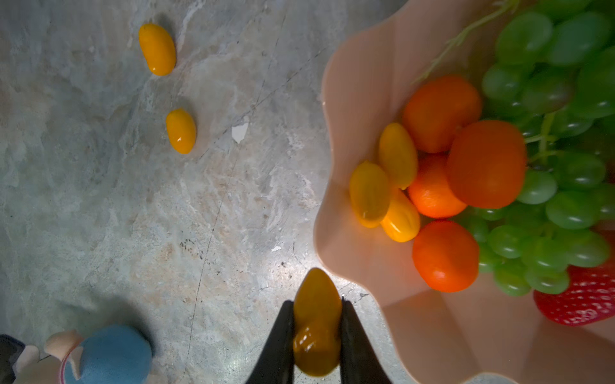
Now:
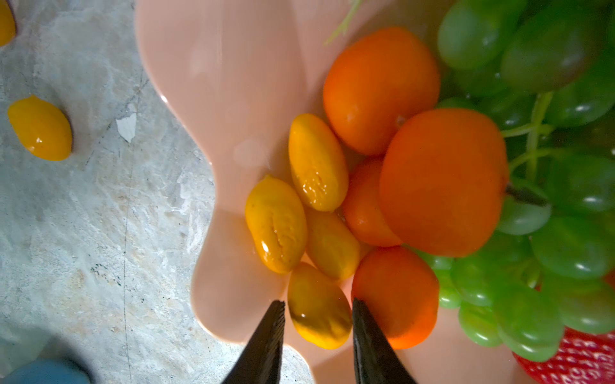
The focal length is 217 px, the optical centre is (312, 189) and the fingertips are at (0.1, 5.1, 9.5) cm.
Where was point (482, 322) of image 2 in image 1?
[512, 276]
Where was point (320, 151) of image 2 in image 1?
[404, 146]
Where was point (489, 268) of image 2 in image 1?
[516, 230]
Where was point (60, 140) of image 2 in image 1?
[189, 139]
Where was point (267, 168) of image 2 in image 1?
[364, 157]
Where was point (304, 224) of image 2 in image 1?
[388, 195]
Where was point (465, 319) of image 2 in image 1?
[499, 277]
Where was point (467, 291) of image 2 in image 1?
[500, 246]
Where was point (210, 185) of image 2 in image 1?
[295, 177]
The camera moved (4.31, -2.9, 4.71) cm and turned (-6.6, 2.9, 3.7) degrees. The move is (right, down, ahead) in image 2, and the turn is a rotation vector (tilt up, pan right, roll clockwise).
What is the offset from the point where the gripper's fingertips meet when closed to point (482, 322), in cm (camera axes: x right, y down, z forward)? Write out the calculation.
Match in image 1: (512, 276)
Lens distortion: small
With the camera's turn undone = (512, 276) rotated by (6.6, -2.9, -3.7) degrees = (490, 234)
Shift in y = 234 − 322 = -88 px
Pixels from centre = 234 − 189 = 45 px
Depth = (focal length × move down − pixels from centre × move ahead) / shift = (217 × (-2.9) − 45 × 4.71) / (-88) = (-629.3 − 211.95) / (-88) = -841.25 / (-88) = 9.6 cm
Right of the camera ≈ 7.5 cm
Down from the camera ≈ 5.5 cm
Offset = (right, down, depth) − fingertips = (7.5, 5.5, 9.6) − (0.1, 5.1, 9.5) = (7.4, 0.4, 0.1) cm
Would closing now pinch that exact spot? no
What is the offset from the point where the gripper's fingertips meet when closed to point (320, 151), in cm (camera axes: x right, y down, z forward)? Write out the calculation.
Match in image 1: (404, 146)
Lens distortion: small
With the camera's turn undone = (404, 146) rotated by (6.6, -2.9, -3.7) degrees = (390, 115)
Shift in x = 390 − 320 = 70 px
Pixels from centre = 390 − 312 = 78 px
Depth = (focal length × move right − pixels from centre × move ahead) / shift = (217 × 4.31 − 78 × 4.71) / 70 = (935.27 − 367.38) / 70 = 567.89 / 70 = 8.1 cm
Right of the camera = (x − centre x) × depth / focal length = (320 − 312) × 8.1 / 217 = 0.3 cm
Down from the camera = (y − centre y) × depth / focal length = (151 − 189) × 8.1 / 217 = -1.4 cm
Offset = (right, down, depth) − fingertips = (0.3, -1.4, 8.1) − (0.1, 5.1, 9.5) = (0.2, -6.5, -1.4) cm
Would closing now pinch that exact spot? no
